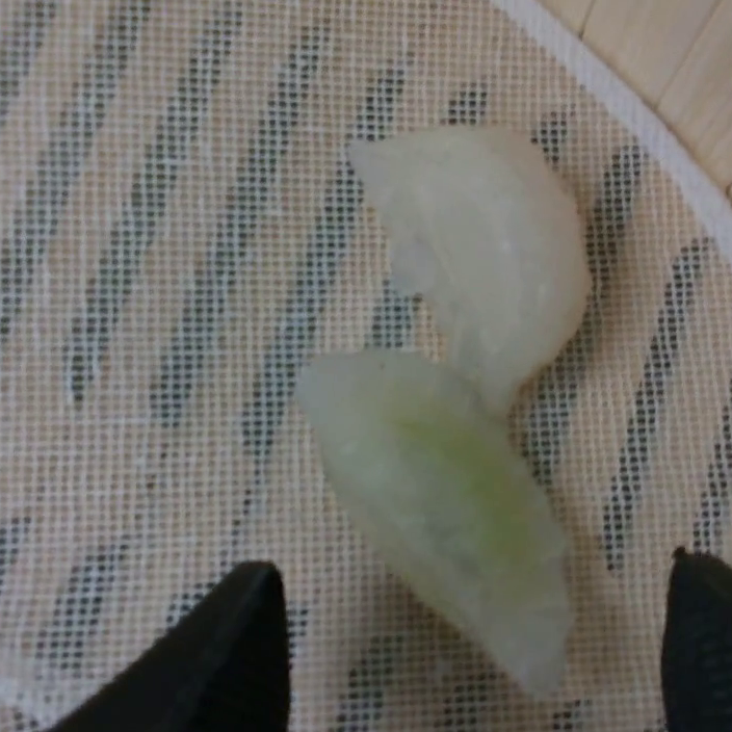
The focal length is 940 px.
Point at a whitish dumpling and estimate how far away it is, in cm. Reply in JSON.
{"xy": [480, 242], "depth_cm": 14.2}
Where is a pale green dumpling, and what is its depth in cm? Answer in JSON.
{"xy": [437, 492], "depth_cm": 13.5}
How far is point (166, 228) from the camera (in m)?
0.140
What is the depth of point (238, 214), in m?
0.142
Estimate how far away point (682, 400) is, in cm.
14.2
